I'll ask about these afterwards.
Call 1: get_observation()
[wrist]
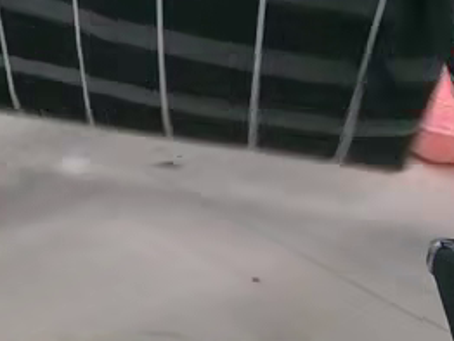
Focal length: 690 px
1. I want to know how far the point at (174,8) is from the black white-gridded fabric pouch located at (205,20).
Just about 0.012m.
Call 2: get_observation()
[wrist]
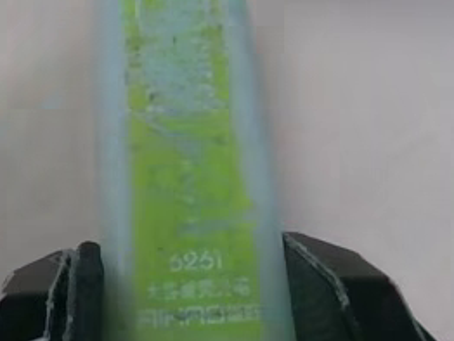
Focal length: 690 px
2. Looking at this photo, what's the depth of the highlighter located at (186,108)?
About 0.095m.
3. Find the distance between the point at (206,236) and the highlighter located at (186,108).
That's roughly 0.019m.
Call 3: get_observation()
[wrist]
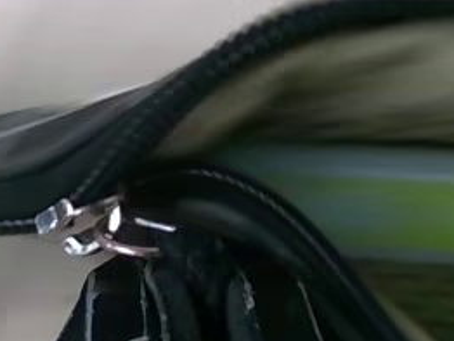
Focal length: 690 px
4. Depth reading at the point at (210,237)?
Its depth is about 0.083m.
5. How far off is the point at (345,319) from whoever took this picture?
About 0.087m.
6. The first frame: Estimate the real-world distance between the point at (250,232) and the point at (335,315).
Somewhere around 0.067m.
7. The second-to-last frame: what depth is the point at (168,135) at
It's 0.093m away.
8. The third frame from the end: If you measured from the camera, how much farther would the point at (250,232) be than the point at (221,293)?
The gap is 0.045m.
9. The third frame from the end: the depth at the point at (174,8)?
Maybe 0.256m.
